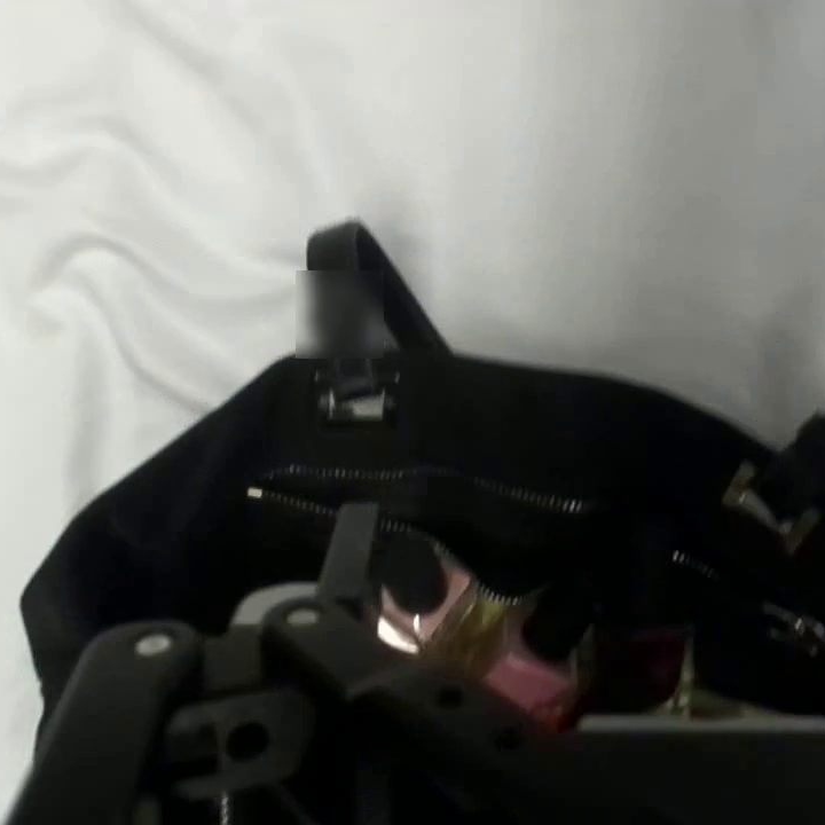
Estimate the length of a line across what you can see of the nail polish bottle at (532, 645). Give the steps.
Physical size ≈ 2.7 cm
Opposite edges: (501, 634), (576, 662)
Apparent size = √((576 - 501)² + (662 - 634)²) = 80 px
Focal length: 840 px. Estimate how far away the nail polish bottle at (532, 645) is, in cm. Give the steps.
Depth = focal length · physical size / apparent size = 840 · 2.7 / 80 = 28.4 cm
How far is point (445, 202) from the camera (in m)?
0.317
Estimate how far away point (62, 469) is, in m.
0.360
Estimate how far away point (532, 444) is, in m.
0.258
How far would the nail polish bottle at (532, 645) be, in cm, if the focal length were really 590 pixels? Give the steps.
Depth = focal length · physical size / apparent size = 590 · 2.7 / 80 = 19.9 cm
